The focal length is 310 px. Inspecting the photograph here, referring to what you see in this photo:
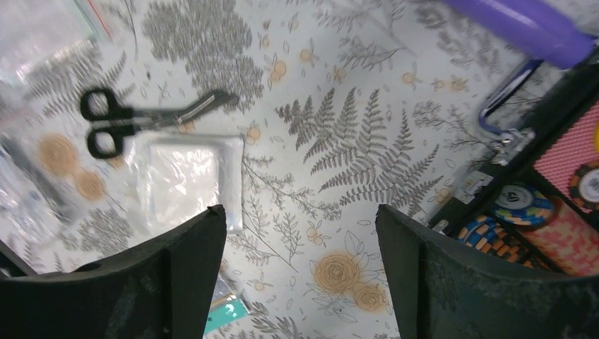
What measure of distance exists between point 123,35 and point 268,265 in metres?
0.25

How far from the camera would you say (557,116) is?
0.22m

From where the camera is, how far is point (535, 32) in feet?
0.70

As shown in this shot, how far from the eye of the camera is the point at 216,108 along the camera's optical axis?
0.889 feet

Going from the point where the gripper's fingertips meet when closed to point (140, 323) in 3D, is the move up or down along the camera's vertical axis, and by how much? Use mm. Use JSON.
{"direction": "down", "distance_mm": 17}

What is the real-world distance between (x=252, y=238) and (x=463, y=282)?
0.24 metres

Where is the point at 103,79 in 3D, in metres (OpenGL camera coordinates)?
(-0.179, 0.084, -0.273)

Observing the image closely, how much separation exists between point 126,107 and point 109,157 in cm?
4.9

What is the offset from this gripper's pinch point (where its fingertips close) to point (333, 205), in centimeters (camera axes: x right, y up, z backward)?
(3.0, -1.1, -13.2)

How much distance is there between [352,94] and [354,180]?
76 mm

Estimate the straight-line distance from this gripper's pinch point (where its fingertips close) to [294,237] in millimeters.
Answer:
147

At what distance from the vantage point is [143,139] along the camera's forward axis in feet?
0.92

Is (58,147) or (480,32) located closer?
(480,32)

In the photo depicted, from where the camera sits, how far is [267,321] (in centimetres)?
30.8

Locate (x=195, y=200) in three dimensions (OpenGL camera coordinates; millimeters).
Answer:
(-101, -26, -288)

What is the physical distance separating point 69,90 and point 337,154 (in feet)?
0.83

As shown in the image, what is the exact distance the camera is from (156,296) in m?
0.08

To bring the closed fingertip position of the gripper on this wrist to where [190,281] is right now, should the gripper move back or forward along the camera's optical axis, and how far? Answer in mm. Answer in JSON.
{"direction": "back", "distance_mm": 48}

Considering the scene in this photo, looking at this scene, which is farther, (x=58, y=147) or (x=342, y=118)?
(x=58, y=147)

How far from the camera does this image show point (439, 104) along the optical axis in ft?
0.85

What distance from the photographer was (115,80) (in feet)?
0.89

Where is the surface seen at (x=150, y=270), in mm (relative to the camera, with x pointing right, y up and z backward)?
(-38, -24, -76)

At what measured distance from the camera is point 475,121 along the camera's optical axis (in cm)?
25.9

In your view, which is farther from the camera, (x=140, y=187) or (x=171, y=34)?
(x=140, y=187)

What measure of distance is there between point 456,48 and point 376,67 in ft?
0.22
